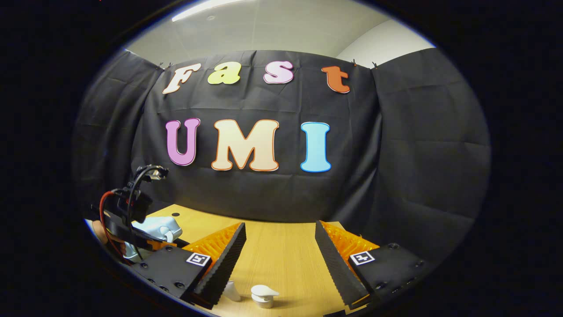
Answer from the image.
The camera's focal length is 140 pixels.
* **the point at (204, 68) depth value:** 72.0 centimeters
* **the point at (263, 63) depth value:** 77.2 centimeters
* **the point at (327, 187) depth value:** 80.3 centimeters
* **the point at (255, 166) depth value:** 75.4 centimeters
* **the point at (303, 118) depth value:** 78.4 centimeters
